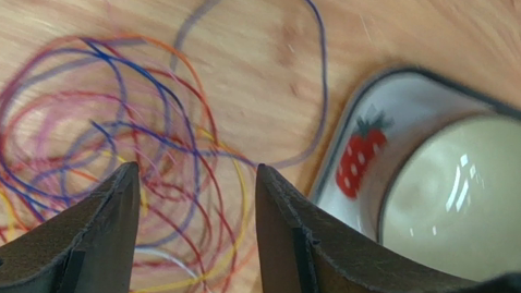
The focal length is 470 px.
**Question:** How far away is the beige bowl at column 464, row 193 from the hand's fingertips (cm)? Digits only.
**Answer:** 25.6

